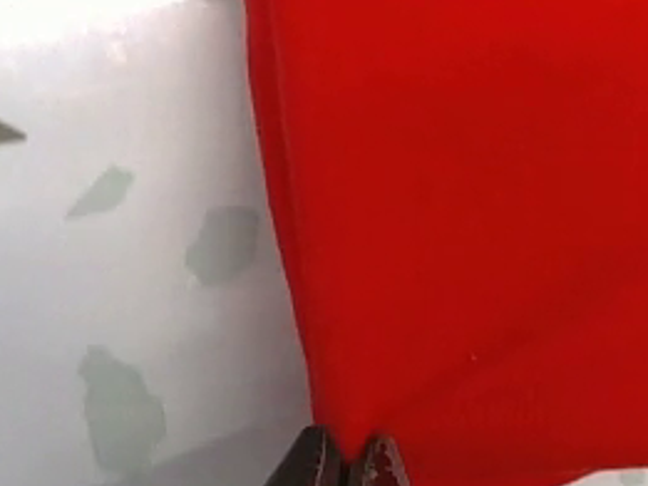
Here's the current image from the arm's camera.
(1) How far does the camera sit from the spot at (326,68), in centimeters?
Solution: Estimated at 15.7 centimeters.
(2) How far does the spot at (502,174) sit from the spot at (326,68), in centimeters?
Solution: Close to 3.5 centimeters.
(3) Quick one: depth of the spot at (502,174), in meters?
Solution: About 0.164 meters from the camera.
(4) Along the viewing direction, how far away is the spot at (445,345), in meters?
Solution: I'd estimate 0.162 meters.
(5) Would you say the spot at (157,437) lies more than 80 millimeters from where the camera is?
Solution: yes
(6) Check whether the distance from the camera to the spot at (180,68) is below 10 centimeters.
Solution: no
